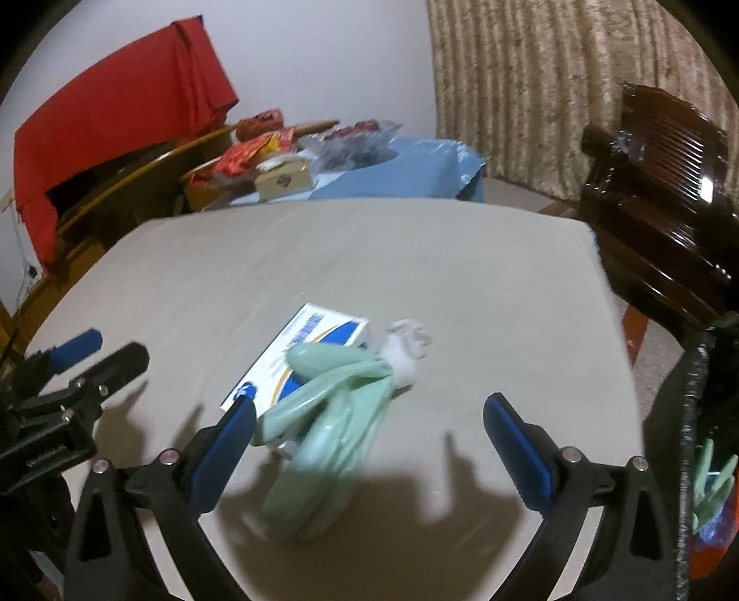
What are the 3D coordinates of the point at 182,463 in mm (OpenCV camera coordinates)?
(-54, 43, 60)

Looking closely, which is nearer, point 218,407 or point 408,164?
point 218,407

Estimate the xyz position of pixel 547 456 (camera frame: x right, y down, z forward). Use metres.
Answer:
(0.052, 0.042, 0.064)

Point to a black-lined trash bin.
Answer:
(693,416)

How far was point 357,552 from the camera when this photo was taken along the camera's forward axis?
0.368ft

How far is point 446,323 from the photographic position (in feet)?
0.727

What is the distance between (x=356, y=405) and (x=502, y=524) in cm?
10.9

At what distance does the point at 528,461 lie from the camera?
0.068 m

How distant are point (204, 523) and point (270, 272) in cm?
26.8

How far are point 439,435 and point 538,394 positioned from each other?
75 millimetres

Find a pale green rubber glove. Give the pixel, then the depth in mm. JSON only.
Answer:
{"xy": [333, 407], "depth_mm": 141}

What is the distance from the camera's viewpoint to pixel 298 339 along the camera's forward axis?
0.622 feet

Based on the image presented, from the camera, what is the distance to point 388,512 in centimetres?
12.8

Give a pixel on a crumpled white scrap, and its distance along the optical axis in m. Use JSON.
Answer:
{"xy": [407, 347], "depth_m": 0.177}

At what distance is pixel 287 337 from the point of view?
0.632 feet

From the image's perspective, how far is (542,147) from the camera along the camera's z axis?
144.8 cm

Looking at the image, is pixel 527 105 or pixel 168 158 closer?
pixel 168 158

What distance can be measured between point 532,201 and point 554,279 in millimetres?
1714

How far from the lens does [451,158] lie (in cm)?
65.1

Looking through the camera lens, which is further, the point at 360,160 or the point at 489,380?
the point at 360,160
